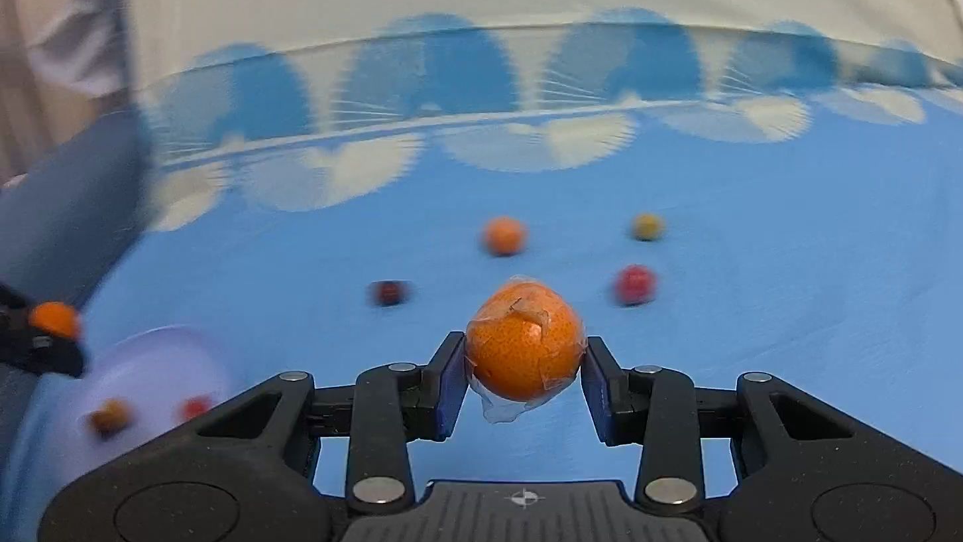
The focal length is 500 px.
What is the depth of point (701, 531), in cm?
4.9
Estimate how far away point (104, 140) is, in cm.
53.0
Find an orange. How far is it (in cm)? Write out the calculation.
Pixel: (524, 337)
Opposite edges: (484, 385), (566, 303)
Span in the image = sqrt((566 - 484)**2 + (385 - 303)**2) = 116 px
Real span ~ 3.1 cm
Depth = focal length * real span / span in the image = 500 * 3.1 / 116 = 13.4 cm
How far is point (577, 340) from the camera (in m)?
0.13
